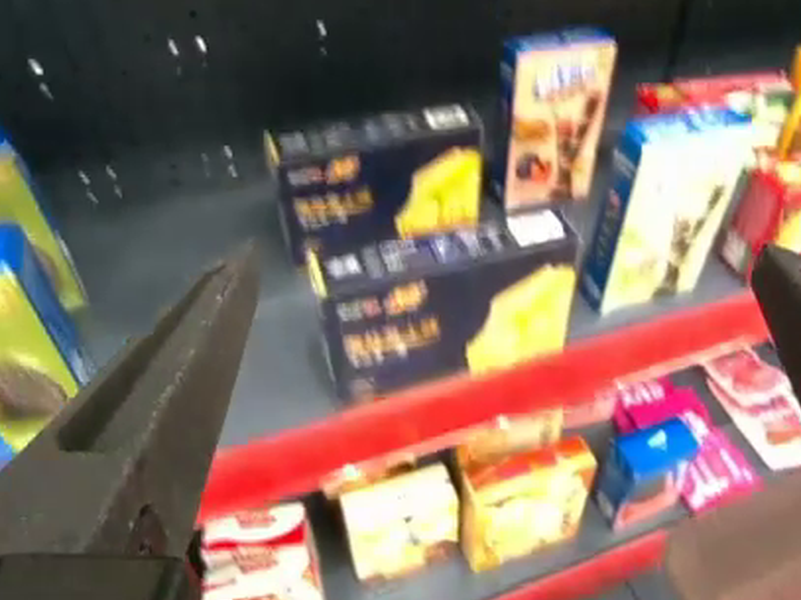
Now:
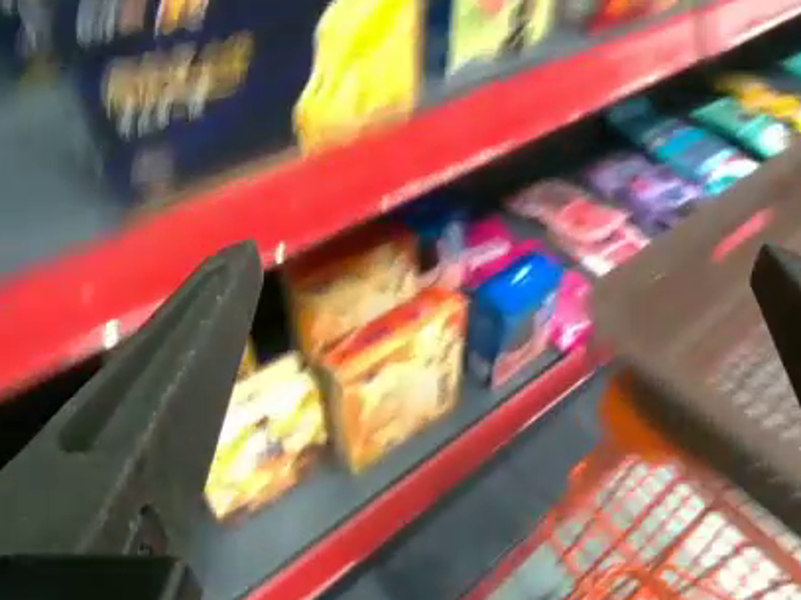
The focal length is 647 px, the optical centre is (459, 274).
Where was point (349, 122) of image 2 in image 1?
[508, 356]
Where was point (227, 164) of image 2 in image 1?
[414, 382]
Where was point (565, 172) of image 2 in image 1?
hidden
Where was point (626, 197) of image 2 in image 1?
hidden
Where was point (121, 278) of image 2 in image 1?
[329, 446]
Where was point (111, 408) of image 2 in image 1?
on the gripper
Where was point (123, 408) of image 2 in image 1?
on the gripper
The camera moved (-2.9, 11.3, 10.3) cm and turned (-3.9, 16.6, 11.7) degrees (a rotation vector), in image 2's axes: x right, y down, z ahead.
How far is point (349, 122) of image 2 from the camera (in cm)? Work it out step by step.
Same point in image 1: (508, 356)
Lens distortion: small
Without the rotation = (508, 356) rotated by (3.9, -16.6, -11.7) degrees = (331, 320)
Parallax in y = 320 - 122 = 198 px
Pixels from centre = 320 - 274 = 46 px
Depth = (focal length * move down - pixels from centre * move ahead) / parallax = (647 * 11.3 - 46 * 10.3) / 198 = (7311.1 - 473.8) / 198 = 6837.3 / 198 = 34.5 cm
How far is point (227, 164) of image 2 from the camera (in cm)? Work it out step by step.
Same point in image 1: (414, 382)
Lens distortion: small
Without the rotation = (414, 382) rotated by (3.9, -16.6, -11.7) degrees = (239, 369)
Parallax in y = 369 - 164 = 205 px
Pixels from centre = 369 - 274 = 95 px
Depth = (focal length * move down - pixels from centre * move ahead) / parallax = (647 * 11.3 - 95 * 10.3) / 205 = (7311.1 - 978.5) / 205 = 6332.6 / 205 = 30.9 cm
